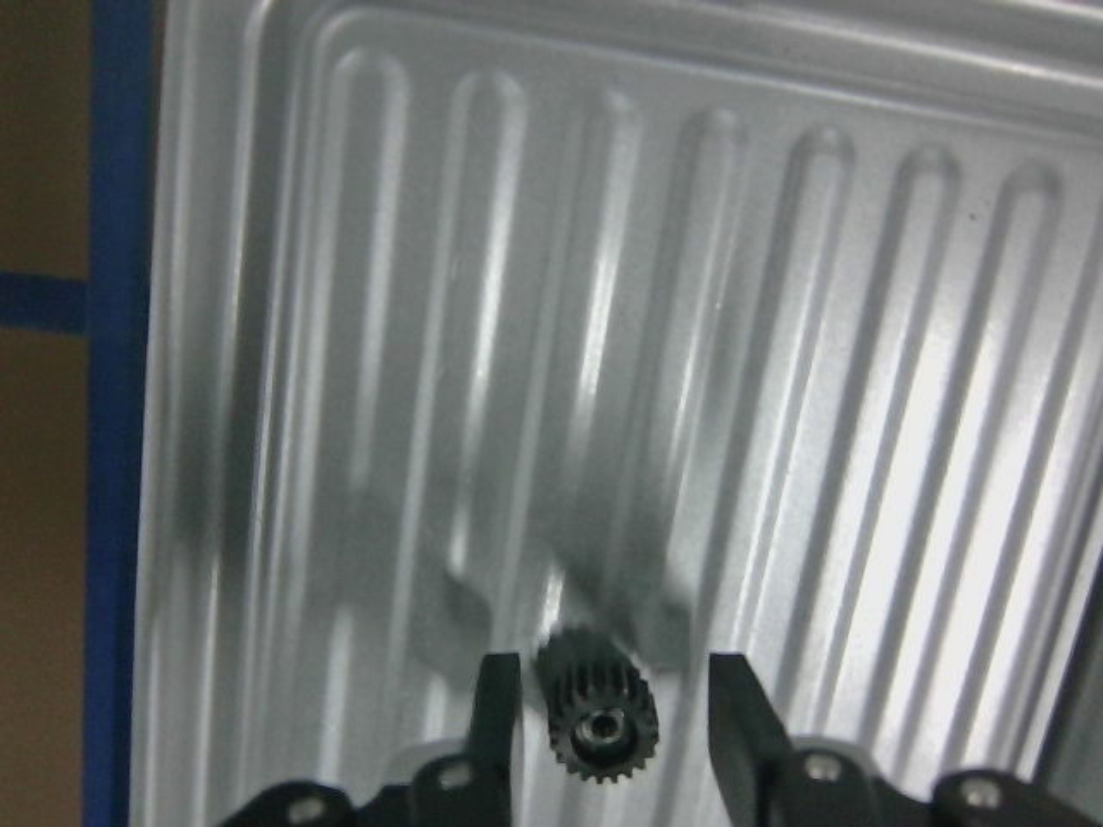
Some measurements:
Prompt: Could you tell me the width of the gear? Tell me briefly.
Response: roughly 2.0 cm

